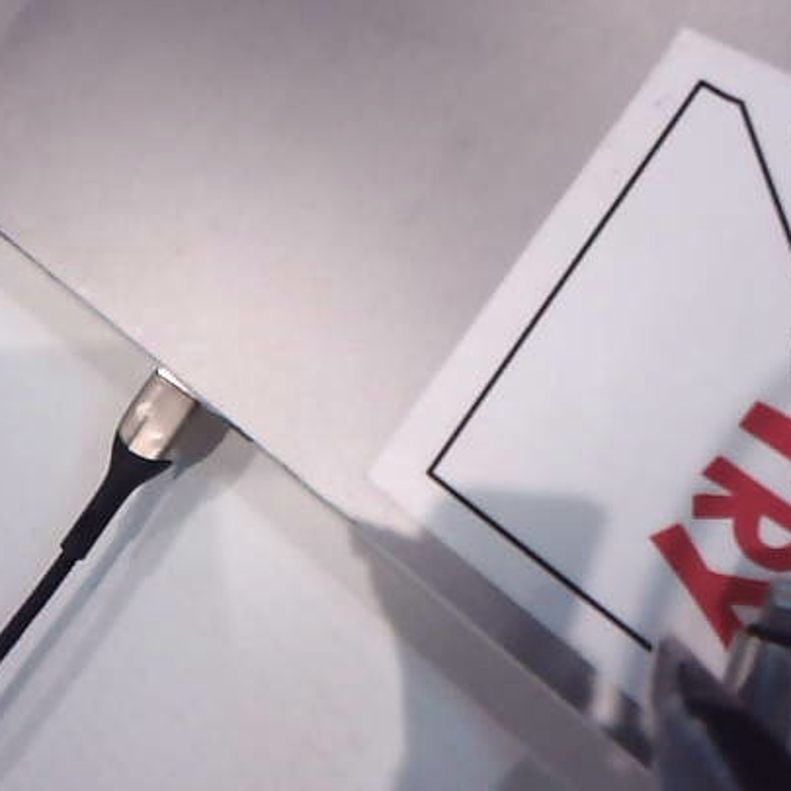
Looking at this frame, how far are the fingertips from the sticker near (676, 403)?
7.2 cm
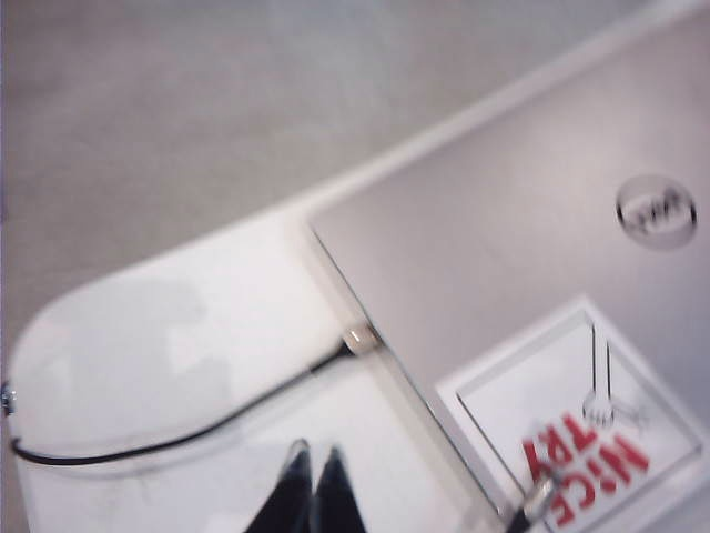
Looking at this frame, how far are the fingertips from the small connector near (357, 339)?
17.8 cm
